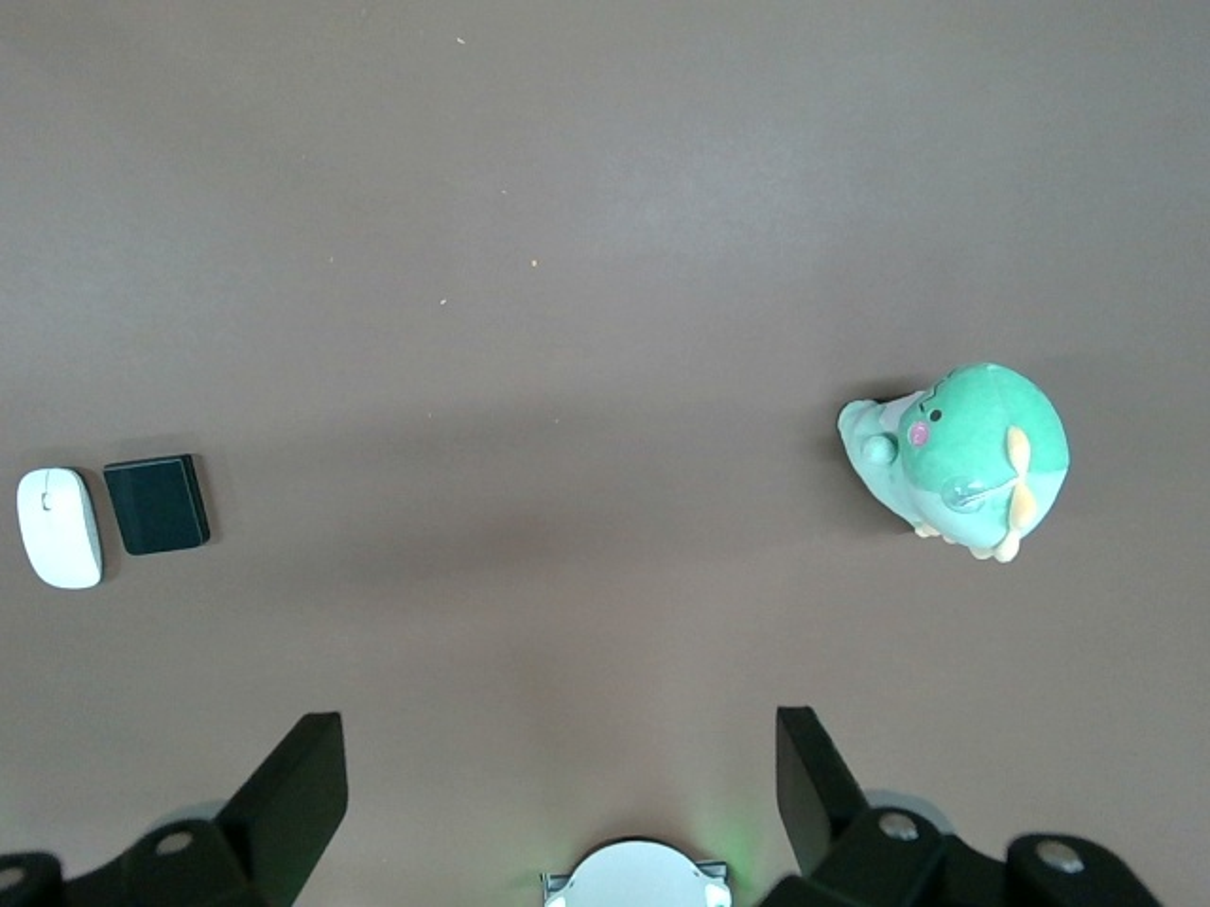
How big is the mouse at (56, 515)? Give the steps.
True span ≈ 11.2 cm
Edges: (47, 469), (70, 588)
Span in pixels = √((70 - 47)² + (588 - 469)²) = 121 px
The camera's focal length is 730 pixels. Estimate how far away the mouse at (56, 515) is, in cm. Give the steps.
Depth = focal length · true span / span in pixels = 730 · 11.2 / 121 = 67.6 cm
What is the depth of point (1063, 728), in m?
0.698
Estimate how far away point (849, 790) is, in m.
0.115
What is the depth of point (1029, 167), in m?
0.586
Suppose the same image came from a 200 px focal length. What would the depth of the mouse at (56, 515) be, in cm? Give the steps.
Depth = focal length · true span / span in pixels = 200 · 11.2 / 121 = 18.5 cm
